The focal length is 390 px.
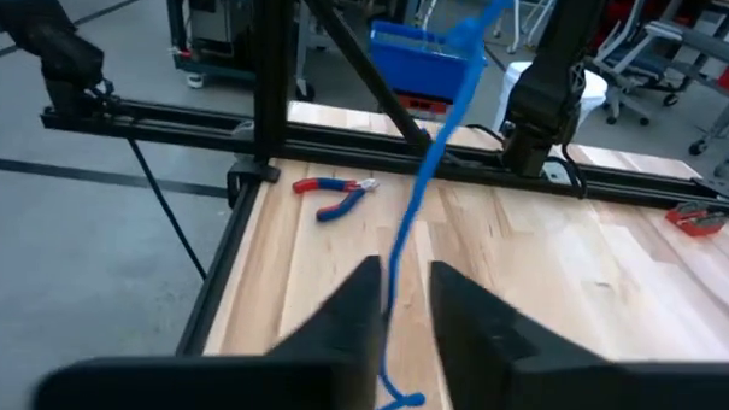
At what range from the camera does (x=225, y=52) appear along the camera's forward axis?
7.447 feet

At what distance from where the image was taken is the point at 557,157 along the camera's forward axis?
53.4 cm

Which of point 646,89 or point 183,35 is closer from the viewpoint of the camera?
point 183,35

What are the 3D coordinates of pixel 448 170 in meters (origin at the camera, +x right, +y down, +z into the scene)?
(0.117, -0.047, 0.537)

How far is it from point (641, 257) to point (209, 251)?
123.5 centimetres

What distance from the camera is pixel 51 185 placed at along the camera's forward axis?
147.2cm

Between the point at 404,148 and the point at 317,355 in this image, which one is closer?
the point at 317,355

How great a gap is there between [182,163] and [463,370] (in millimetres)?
1832

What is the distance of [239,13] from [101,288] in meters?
1.643

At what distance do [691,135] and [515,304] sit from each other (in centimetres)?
365.5

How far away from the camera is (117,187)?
1.525 metres

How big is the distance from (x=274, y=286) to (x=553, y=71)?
16.00 inches

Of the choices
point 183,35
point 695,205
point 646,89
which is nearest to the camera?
point 695,205

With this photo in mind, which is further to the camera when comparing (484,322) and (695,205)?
(695,205)

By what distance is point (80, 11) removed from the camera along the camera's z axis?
9.638ft

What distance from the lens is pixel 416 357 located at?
0.321m

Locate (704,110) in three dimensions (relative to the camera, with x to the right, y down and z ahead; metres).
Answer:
(3.028, -0.843, 3.398)

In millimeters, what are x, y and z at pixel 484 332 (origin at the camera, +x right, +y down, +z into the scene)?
(21, 22, 67)

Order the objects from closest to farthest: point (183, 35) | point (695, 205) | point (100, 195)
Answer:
point (695, 205) → point (100, 195) → point (183, 35)

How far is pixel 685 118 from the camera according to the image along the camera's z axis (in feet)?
10.939

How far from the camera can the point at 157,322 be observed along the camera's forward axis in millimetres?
1108

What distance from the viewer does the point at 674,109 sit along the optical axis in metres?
3.492

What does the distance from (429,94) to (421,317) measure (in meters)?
1.655
